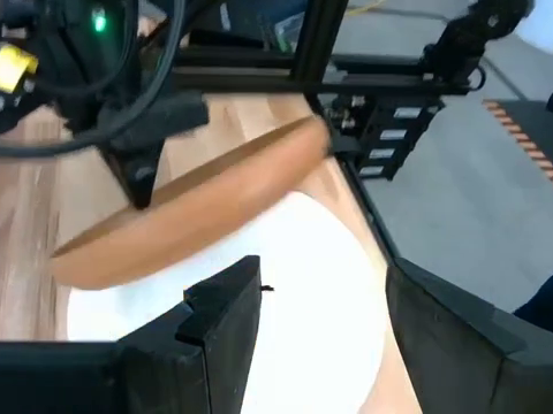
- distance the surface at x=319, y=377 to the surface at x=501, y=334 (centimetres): 24.6
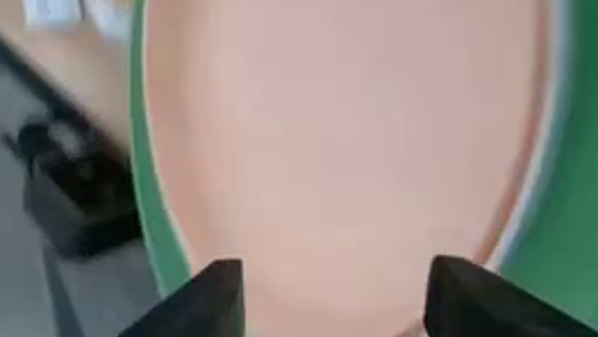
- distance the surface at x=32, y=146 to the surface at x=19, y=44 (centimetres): 7.9
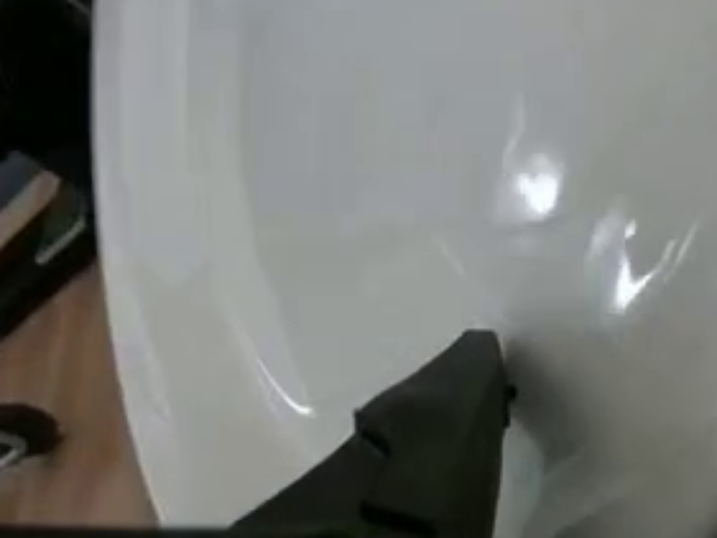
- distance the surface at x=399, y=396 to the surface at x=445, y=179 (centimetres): 5.6
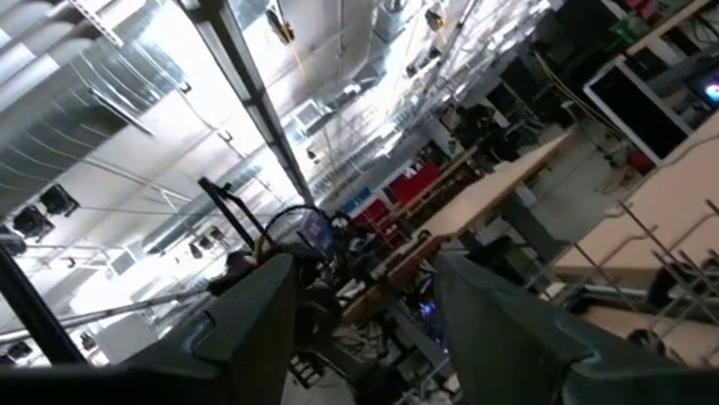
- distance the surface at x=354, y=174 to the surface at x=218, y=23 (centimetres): 327.1
